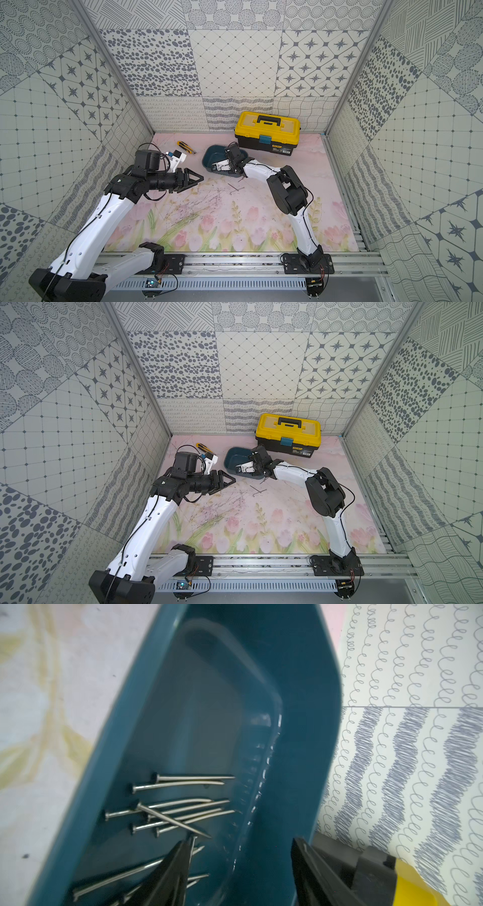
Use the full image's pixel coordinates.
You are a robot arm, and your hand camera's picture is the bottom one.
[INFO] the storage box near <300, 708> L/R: right
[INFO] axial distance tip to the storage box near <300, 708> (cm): 11.1
